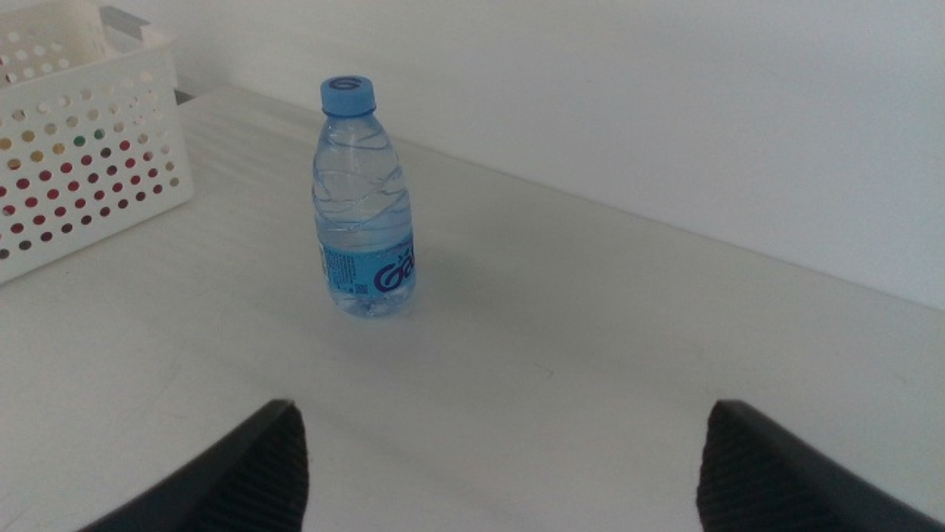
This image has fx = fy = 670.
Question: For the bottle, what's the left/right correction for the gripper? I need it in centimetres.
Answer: 7.4 centimetres left.

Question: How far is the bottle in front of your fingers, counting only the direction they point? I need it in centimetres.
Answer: 30.6 centimetres.

